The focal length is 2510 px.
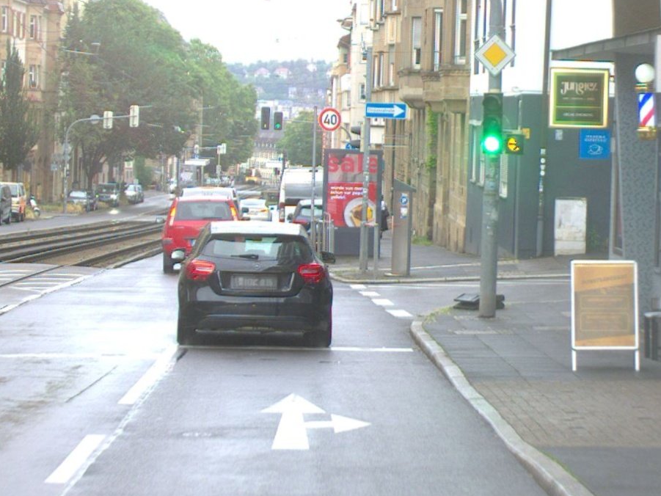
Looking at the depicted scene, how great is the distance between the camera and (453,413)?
1973 cm

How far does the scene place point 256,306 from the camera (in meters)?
27.8

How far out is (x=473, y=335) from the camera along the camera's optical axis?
29.8 meters

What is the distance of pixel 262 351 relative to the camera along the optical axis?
28049 millimetres

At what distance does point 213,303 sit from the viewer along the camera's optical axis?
27.8m

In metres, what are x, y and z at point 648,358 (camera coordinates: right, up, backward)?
(3.28, -1.13, -25.88)

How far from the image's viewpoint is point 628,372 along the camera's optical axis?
23.7m

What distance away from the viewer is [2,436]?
17.6 metres

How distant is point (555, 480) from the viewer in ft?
49.0

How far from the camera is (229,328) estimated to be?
27.8 metres

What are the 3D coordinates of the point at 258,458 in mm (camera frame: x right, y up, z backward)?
(-462, -1344, -16169)
